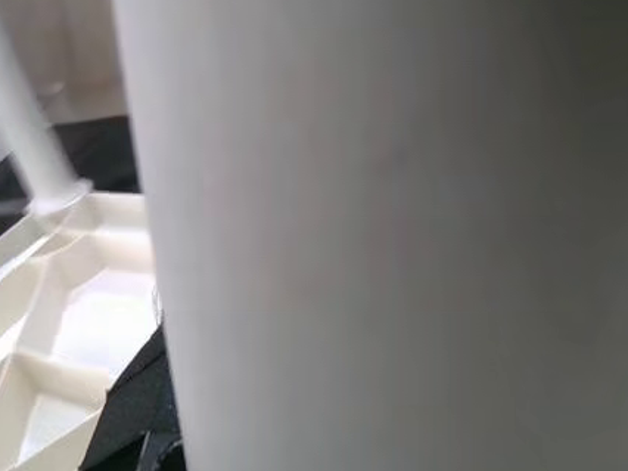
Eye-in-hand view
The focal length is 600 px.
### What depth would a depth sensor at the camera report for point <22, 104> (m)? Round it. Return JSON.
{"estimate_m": 0.44}

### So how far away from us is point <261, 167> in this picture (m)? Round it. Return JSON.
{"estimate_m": 0.05}

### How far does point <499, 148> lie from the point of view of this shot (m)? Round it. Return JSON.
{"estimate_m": 0.04}

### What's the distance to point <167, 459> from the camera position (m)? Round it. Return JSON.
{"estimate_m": 0.07}

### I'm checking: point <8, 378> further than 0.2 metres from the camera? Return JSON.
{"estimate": true}

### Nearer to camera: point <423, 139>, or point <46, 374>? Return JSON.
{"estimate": "point <423, 139>"}

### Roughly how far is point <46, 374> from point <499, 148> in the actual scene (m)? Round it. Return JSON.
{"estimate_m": 0.37}

